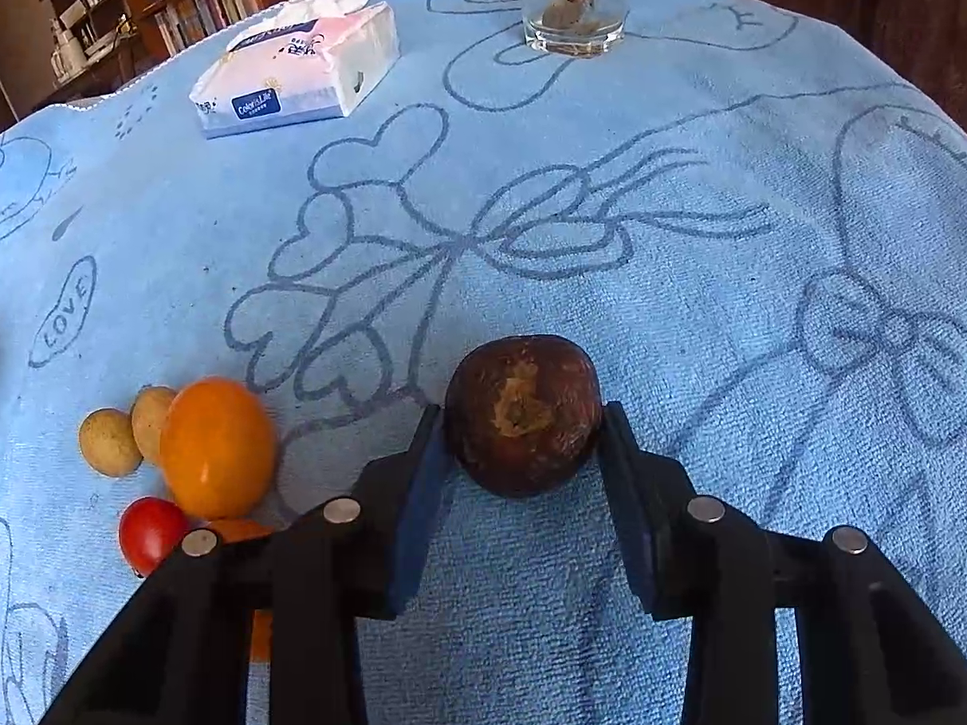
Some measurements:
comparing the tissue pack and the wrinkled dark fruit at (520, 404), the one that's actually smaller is the wrinkled dark fruit.
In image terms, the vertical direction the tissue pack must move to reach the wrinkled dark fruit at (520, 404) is down.
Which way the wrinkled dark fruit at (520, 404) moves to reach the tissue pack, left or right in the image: left.
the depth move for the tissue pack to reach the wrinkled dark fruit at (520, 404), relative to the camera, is closer
